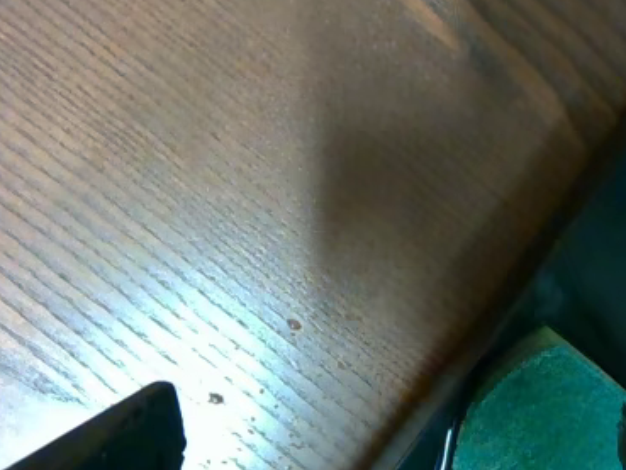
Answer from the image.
Comparing how far the sponge at pixel <536, 421> and pixel <85, 61> are from the camera, the nearer is the sponge at pixel <536, 421>.
The distance between the lens and pixel <603, 72> is 0.199 meters.
Seen from the camera, pixel <248, 190> lies at a depth of 0.205 meters.
